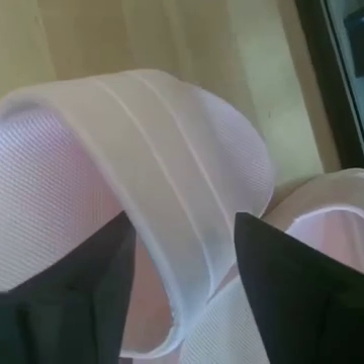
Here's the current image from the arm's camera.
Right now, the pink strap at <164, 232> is 0.7 cm from the gripper tips.
